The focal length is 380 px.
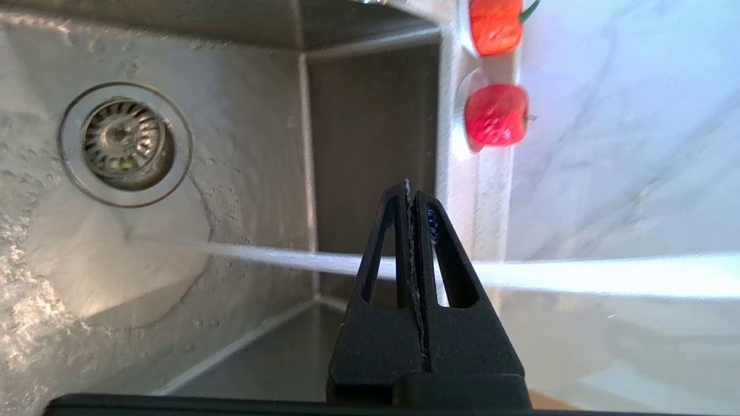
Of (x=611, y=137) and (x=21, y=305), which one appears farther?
(x=611, y=137)

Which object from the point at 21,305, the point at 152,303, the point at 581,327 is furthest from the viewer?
the point at 581,327

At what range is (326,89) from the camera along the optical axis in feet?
1.747

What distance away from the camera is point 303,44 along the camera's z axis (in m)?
0.491

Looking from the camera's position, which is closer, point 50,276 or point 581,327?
point 50,276

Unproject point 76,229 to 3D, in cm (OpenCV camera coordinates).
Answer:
(-26.7, 1.8, 33.8)

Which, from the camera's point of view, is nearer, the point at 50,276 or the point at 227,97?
the point at 50,276

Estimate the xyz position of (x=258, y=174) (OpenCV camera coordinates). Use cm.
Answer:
(-15.2, -4.9, 51.1)

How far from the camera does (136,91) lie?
0.371 meters

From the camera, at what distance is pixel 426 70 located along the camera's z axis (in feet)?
1.493

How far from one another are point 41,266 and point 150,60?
0.216m

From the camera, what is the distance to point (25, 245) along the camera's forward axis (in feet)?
1.014

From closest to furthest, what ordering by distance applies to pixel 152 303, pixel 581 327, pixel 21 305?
1. pixel 21 305
2. pixel 152 303
3. pixel 581 327

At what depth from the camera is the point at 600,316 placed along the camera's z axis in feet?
1.722

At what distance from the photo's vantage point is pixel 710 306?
0.454 meters

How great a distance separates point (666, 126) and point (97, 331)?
2.145 feet

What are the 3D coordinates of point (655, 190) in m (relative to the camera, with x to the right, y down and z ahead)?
(0.349, -0.023, 0.459)

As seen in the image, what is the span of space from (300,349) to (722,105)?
582 millimetres

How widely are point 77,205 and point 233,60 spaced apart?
23.7 cm

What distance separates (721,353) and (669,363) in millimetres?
55

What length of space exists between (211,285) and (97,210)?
15.7cm

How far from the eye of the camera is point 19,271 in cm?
30.8

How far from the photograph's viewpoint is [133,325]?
1.273 feet
